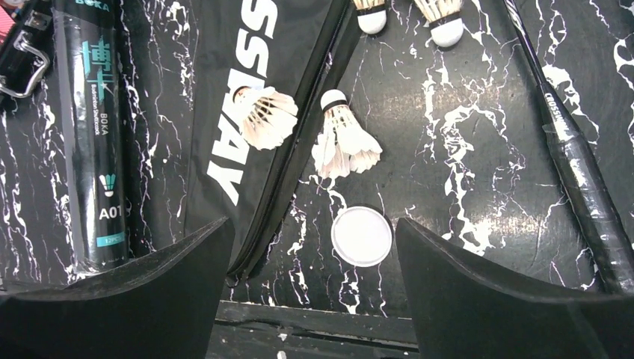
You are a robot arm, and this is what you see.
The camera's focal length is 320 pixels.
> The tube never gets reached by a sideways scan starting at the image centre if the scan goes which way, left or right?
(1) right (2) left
(1) right
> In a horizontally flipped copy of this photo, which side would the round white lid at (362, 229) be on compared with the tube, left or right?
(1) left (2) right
(1) left
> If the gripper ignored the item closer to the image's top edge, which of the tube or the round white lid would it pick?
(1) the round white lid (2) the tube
(1) the round white lid
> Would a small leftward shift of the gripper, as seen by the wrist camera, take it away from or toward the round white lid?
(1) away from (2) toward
(1) away from
